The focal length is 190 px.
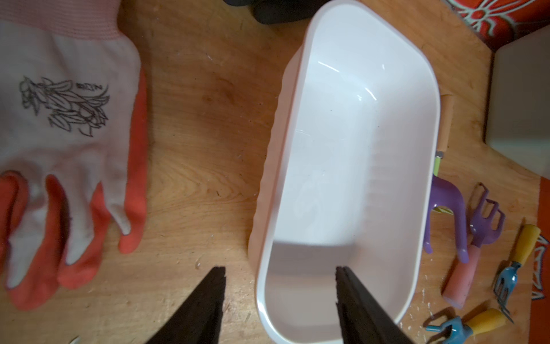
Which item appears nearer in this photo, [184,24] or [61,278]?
[61,278]

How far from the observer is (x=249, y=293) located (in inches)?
7.21

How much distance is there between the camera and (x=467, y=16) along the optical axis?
370 mm

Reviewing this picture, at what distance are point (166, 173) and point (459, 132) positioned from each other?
1.482 feet

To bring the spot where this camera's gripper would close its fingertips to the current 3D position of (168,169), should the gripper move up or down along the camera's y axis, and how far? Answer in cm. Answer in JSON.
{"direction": "up", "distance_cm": 4.8}

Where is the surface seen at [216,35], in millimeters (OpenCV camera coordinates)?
(-54, -107, 167)

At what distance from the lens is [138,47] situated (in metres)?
0.14

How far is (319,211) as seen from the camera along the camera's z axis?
0.22 meters

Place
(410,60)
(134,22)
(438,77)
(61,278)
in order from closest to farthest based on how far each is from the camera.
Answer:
1. (61,278)
2. (134,22)
3. (410,60)
4. (438,77)

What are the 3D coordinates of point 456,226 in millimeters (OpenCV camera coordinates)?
(208, 66, 225)

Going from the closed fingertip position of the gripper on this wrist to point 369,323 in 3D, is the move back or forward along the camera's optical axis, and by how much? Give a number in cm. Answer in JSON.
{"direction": "back", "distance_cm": 3.3}

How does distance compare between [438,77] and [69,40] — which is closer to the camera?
[69,40]

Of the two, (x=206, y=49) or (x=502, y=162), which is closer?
(x=206, y=49)

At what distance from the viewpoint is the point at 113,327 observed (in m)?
0.14

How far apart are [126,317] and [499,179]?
0.64m

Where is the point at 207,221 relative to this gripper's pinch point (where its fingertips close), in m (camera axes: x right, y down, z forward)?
(-0.061, -0.006, 0.072)

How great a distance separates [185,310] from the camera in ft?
0.22

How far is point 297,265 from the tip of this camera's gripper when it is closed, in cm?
12.1

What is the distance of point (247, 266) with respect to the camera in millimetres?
182

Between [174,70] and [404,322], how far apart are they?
41.0 cm

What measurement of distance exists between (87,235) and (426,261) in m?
0.41

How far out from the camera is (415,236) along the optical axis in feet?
0.66

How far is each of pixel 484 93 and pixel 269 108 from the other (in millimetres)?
457

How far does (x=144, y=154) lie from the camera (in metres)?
0.14

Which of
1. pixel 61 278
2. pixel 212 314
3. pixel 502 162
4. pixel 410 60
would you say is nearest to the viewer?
pixel 212 314

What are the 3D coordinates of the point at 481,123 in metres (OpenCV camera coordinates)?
(0.392, -0.076, 0.371)

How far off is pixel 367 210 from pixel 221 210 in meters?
0.18
